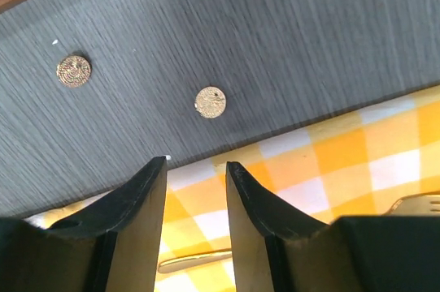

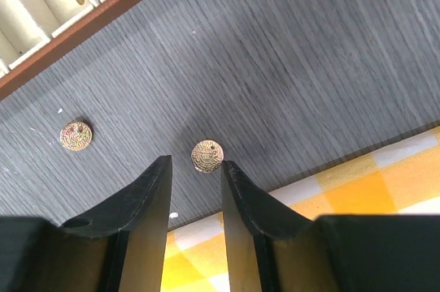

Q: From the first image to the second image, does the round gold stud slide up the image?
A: no
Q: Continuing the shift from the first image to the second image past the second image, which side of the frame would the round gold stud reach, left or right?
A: right
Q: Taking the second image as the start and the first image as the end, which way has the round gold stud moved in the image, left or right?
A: left
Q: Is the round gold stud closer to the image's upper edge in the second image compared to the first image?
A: no
